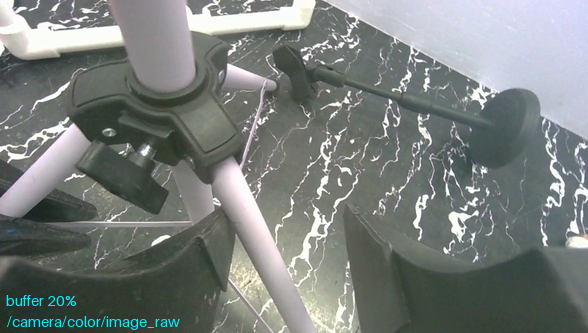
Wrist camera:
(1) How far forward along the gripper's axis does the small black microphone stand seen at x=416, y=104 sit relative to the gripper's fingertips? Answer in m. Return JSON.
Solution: {"value_m": 0.236}
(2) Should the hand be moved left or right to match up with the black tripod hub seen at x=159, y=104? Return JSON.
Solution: {"value": "left"}
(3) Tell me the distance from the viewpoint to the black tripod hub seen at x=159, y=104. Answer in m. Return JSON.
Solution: {"value_m": 0.101}
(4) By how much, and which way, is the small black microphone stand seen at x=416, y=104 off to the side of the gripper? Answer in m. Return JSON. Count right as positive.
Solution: {"right_m": 0.172}
